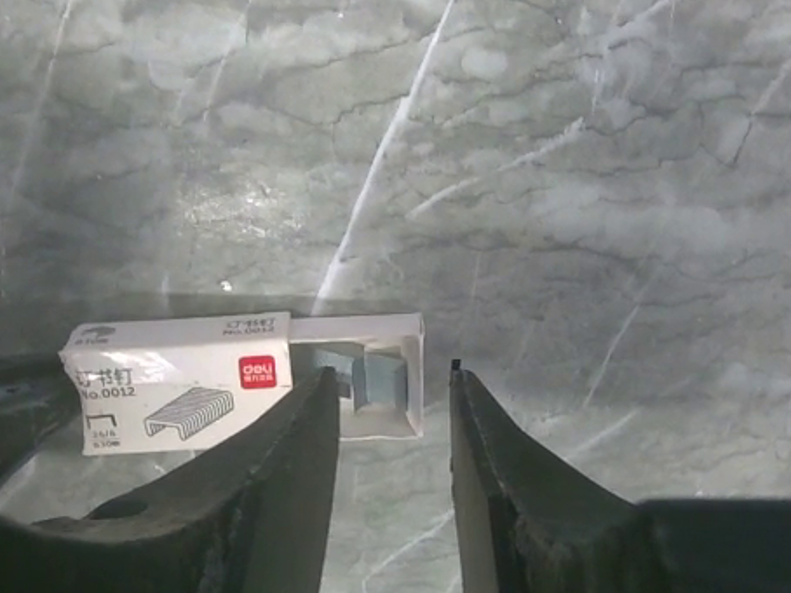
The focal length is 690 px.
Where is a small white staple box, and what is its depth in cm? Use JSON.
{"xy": [166, 386], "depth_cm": 16.6}
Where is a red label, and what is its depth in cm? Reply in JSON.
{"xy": [255, 368], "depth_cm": 16.4}
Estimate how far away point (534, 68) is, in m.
0.155
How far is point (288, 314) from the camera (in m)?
0.174
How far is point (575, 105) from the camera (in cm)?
15.8
